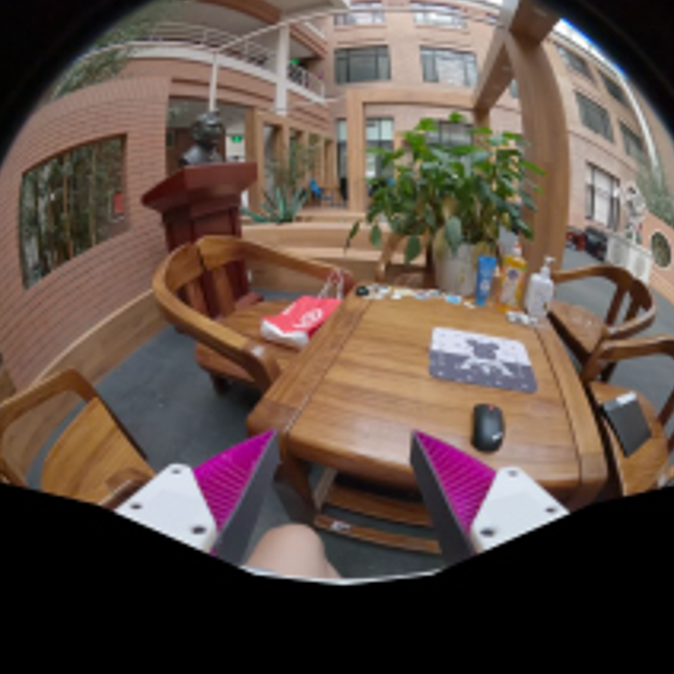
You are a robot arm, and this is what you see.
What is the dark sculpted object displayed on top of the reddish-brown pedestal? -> It is a bust of a person.
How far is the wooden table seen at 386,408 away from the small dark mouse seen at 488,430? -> 18.2 centimetres
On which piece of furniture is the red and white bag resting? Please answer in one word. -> Chair
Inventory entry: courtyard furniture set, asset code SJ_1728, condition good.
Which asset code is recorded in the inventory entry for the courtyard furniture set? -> SJ_1728
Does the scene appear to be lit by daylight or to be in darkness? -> Lit by daylight
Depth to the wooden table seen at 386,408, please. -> 47.4 centimetres
